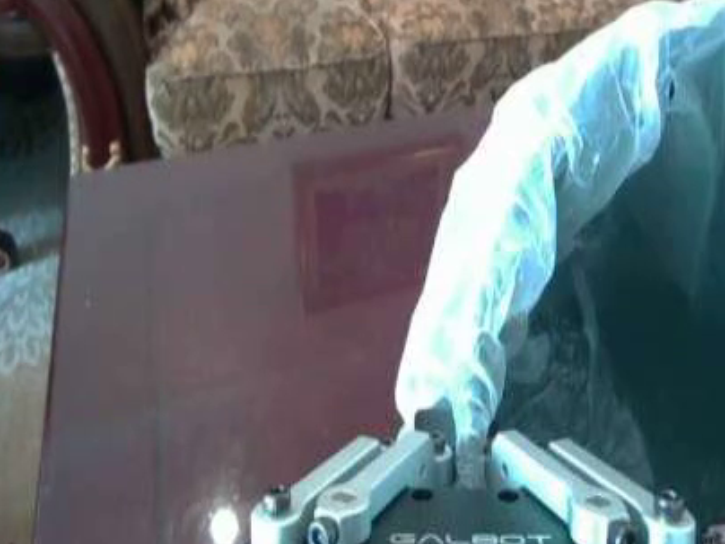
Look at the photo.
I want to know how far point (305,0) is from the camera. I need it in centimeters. around 133.9 cm
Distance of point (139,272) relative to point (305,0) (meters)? around 0.776 m
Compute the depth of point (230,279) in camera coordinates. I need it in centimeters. around 72.6 cm
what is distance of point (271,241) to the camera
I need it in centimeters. around 77.1 cm
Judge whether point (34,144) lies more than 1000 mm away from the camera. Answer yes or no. yes
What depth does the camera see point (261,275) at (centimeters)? around 73.1 cm
